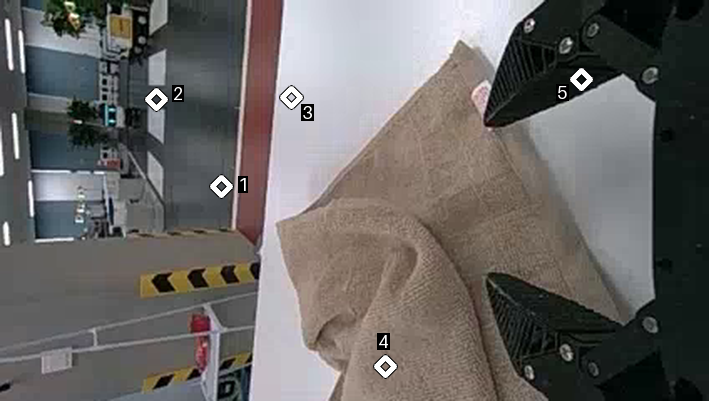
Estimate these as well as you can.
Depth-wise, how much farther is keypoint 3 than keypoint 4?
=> 23.4cm
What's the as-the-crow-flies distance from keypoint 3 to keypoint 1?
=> 316.9cm
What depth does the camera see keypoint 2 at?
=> 663.9cm
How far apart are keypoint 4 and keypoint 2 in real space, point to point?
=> 760.6cm
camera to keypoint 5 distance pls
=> 14.5cm
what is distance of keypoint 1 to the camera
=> 341.9cm
